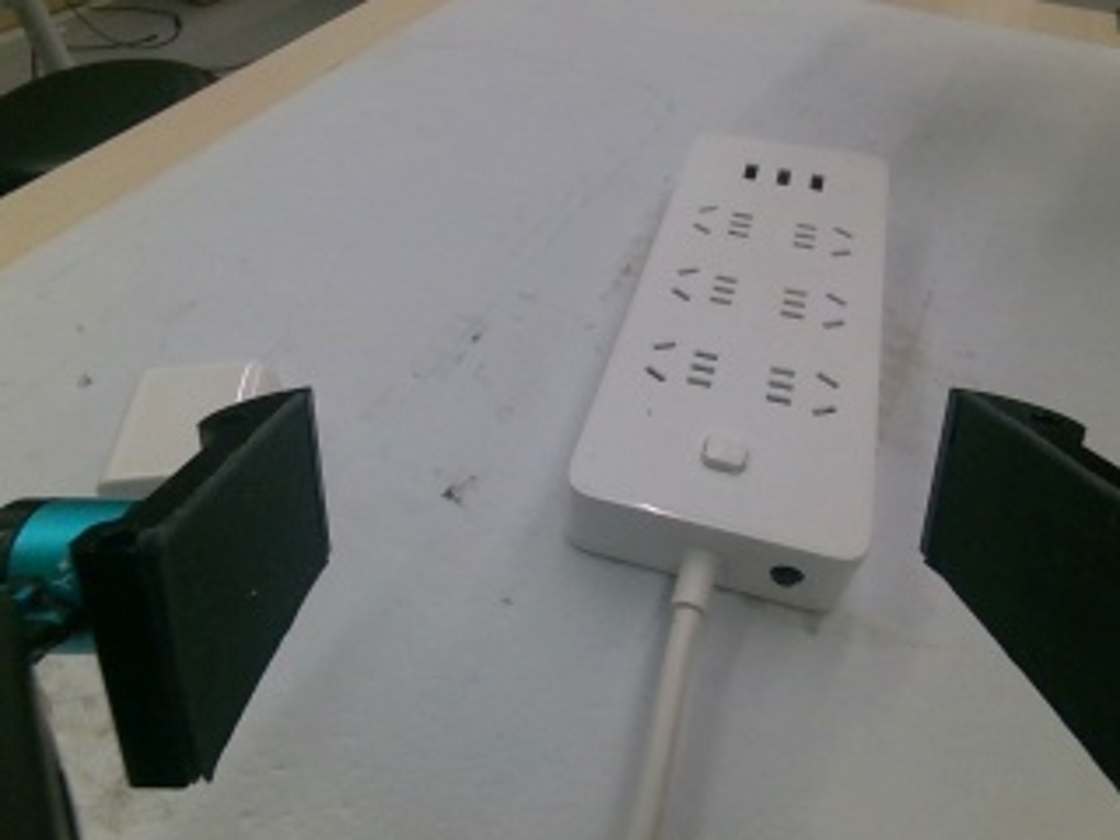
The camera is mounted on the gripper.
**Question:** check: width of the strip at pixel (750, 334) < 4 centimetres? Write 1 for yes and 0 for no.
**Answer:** 0

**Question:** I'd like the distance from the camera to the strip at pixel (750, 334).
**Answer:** about 26.1 centimetres

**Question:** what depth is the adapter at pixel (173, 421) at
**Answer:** about 26.2 centimetres

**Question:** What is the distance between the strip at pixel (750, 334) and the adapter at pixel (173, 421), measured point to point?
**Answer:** about 20.1 centimetres

